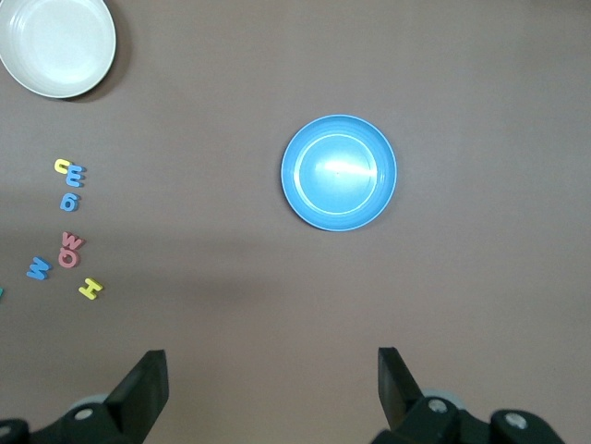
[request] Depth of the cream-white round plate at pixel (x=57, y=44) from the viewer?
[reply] approximately 60.9 cm
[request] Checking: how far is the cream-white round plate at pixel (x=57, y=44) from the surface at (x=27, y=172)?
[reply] approximately 22.9 cm
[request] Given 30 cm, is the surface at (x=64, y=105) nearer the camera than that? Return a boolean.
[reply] false
